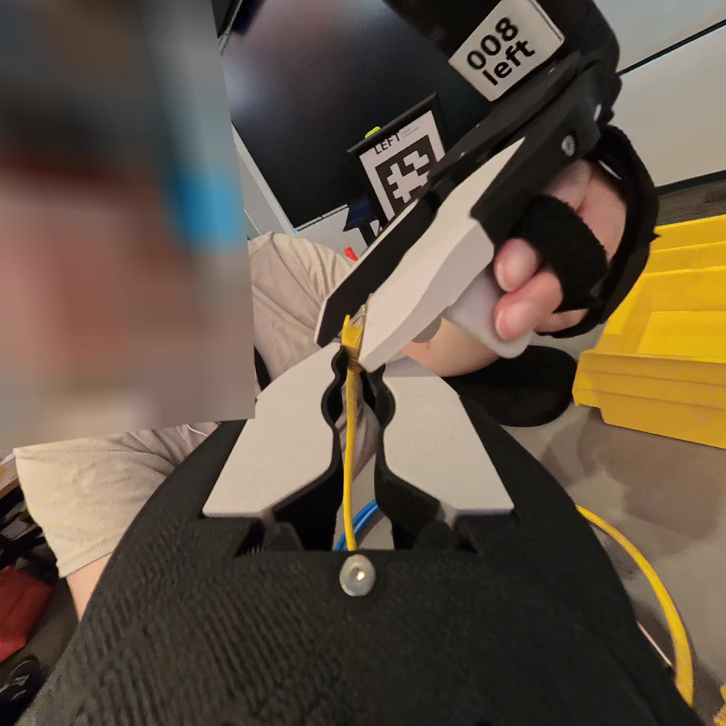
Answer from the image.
Please verify whether the lens is less than 2 inches from the spot at (456,173). (yes/no)
Answer: No
If you measured from the camera, would the spot at (598,256) or the spot at (501,446) be closer?
Answer: The spot at (501,446)
What's farther from the viewpoint: the spot at (367,56) or the spot at (630,295)?
Answer: The spot at (367,56)
Estimate how far from the lens the spot at (704,643) is. Roughly is fine.
Answer: 7 inches
depth of the spot at (552,98)
Roughly is fine.
Answer: 4 inches
I need the actual distance from the spot at (367,56) to the spot at (630,295), not the on-screen one. Roughly is fine.
Answer: 60 inches
The spot at (598,256) from the spot at (552,98), distance? Roughly is fine.
Answer: 2 inches
Give an estimate of the distance between the spot at (456,173) and the spot at (704,643). Roughly is fine.
Answer: 11 inches
